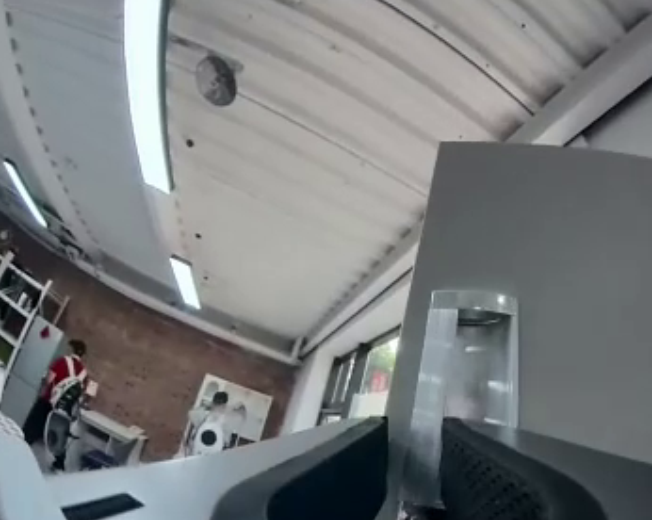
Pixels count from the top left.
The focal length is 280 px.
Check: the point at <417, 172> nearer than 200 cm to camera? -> yes
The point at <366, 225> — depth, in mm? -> 1925 mm
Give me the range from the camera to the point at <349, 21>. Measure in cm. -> 99.7 cm
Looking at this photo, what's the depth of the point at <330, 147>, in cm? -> 153.7 cm
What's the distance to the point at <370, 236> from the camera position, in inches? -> 79.0 in
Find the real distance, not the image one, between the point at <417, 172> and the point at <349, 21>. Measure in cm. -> 79.7 cm
